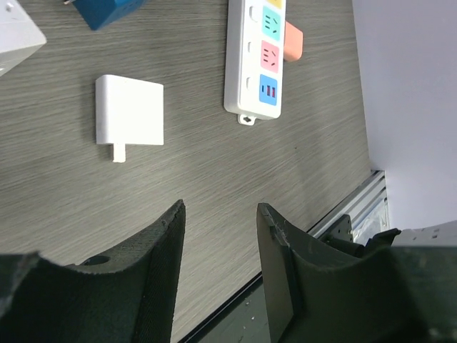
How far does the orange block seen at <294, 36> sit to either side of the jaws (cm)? right 9.7 cm
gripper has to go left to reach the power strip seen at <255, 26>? no
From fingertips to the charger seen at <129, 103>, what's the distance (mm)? 140 mm
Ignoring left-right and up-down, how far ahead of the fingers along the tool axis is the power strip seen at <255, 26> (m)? 0.264 m
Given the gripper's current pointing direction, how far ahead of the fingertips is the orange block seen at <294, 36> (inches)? 12.2 in
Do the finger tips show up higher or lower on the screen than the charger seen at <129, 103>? lower
